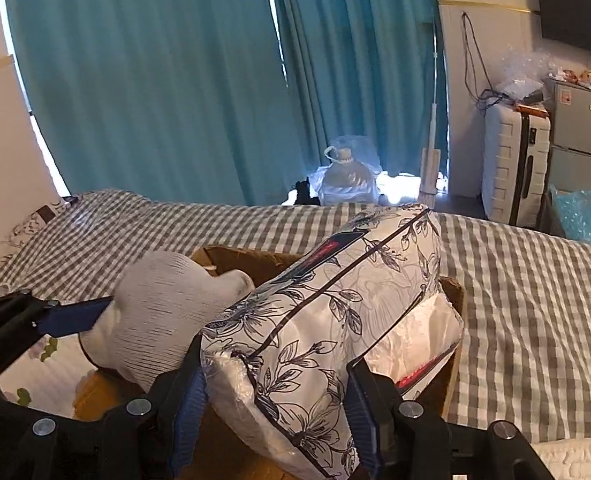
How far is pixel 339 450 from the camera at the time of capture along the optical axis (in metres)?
0.102

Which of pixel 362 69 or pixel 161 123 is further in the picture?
pixel 362 69

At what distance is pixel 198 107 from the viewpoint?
1.256 meters

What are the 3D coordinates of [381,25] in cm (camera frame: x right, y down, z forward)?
(50.4, -122.3, 154.5)

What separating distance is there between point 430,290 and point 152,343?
126mm

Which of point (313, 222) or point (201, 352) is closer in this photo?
point (201, 352)

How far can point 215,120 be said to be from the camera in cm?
136.2

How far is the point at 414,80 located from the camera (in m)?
1.665

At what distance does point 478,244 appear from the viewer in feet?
1.159

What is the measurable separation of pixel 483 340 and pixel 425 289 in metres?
0.187

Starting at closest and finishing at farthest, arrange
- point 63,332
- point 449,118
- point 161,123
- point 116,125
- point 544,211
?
point 63,332 < point 116,125 < point 161,123 < point 544,211 < point 449,118

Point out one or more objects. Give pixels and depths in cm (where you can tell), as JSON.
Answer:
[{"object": "white suitcase", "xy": [514, 162], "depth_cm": 122.6}, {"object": "water jug", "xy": [345, 176]}, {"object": "soft tissue pack", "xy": [329, 323], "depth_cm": 10.8}]

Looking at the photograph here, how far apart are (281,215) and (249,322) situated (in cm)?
38.2

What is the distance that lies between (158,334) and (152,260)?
0.140 ft

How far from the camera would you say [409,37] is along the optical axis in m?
1.535

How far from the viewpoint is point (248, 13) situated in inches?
56.03

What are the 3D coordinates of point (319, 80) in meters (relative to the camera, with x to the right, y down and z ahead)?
(0.158, -0.993, 1.876)

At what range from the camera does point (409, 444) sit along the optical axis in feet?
0.207
